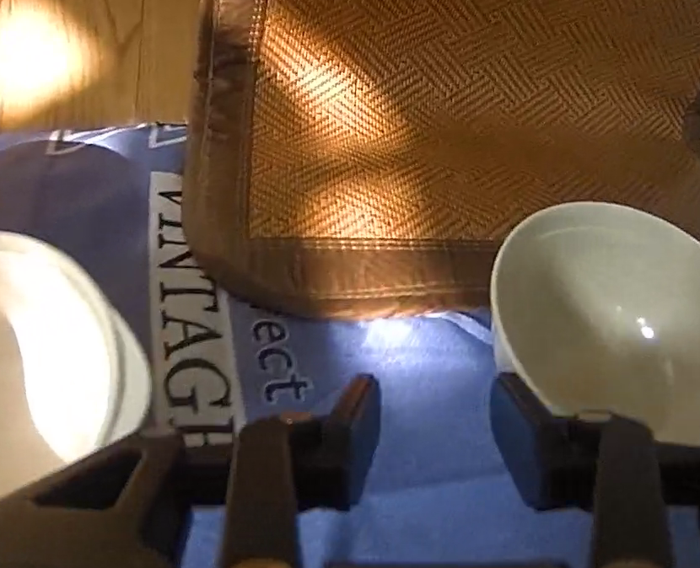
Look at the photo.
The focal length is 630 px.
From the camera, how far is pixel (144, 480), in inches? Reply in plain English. In camera coordinates, pixel (144, 480) has a depth of 3.2 inches.
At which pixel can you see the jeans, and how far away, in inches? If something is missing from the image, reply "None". None
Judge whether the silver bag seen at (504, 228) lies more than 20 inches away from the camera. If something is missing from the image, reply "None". None
